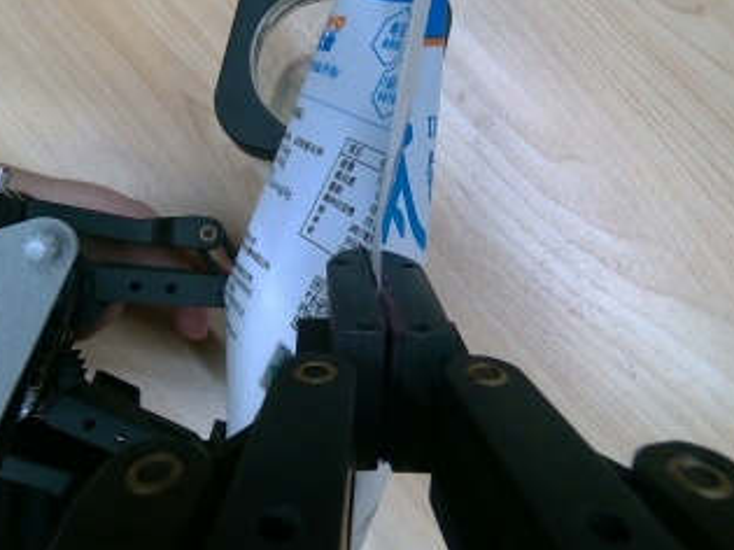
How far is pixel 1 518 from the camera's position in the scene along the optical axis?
261 mm

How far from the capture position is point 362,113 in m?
0.124

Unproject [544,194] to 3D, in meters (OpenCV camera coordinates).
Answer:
(0.087, -0.040, 0.257)

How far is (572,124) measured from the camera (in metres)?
0.259

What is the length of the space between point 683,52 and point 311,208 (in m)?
0.236

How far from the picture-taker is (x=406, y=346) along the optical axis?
8.1cm

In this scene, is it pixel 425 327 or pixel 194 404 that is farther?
pixel 194 404

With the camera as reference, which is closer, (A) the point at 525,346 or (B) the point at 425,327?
(B) the point at 425,327

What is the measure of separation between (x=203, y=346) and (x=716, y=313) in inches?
9.93

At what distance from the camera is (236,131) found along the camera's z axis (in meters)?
0.168

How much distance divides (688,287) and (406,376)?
0.765ft

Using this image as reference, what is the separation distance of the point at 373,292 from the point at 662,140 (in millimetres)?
231

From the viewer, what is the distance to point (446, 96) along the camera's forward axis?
25.5 cm

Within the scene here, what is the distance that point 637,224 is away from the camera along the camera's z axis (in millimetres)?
259

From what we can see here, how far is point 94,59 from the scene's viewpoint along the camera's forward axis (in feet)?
0.805

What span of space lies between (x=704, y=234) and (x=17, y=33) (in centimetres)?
36.0

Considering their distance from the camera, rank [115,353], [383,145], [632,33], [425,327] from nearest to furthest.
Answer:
1. [425,327]
2. [383,145]
3. [115,353]
4. [632,33]

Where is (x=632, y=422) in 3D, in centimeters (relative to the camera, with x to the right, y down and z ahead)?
(12.9, 7.2, 25.6)

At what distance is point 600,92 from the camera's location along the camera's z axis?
0.260 meters

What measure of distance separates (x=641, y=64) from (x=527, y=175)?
8.0 centimetres

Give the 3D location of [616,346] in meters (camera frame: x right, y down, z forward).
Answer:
(0.121, 0.035, 0.257)

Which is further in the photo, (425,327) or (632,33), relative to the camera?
(632,33)

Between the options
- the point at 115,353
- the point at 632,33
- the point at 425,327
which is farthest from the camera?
the point at 632,33
